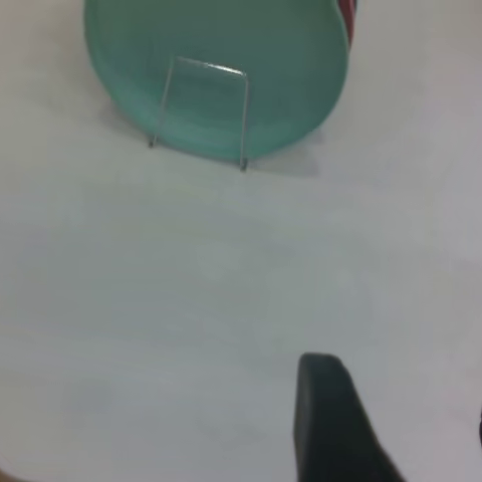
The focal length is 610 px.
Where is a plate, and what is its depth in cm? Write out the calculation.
Pixel: (276, 41)
Endpoints: (102, 85), (343, 85)
Apparent size = 343 − 102 = 241 px
True size ≈ 20.3 cm
Distance from the camera = focal length × true size ÷ apparent size = 610 × 20.3 ÷ 241 = 51.4 cm
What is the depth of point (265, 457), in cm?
41.5
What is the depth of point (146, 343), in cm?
45.1
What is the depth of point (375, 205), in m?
0.53
